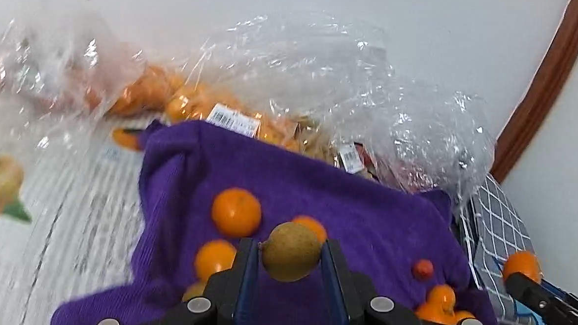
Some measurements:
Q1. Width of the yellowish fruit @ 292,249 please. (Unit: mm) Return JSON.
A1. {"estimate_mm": 22}

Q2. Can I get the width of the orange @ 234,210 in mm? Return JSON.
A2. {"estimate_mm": 39}

